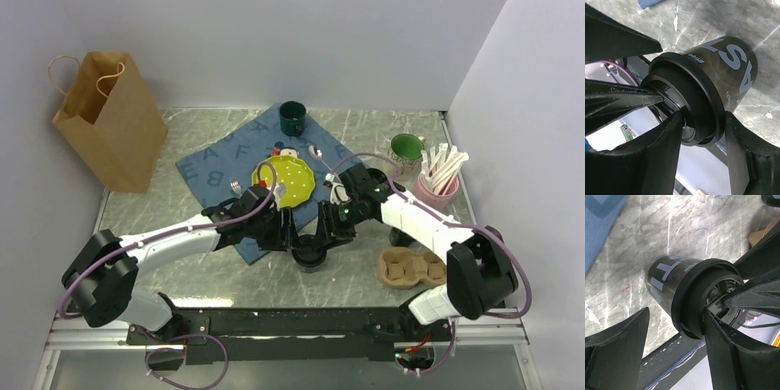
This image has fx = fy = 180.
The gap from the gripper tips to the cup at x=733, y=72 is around 4.5cm.
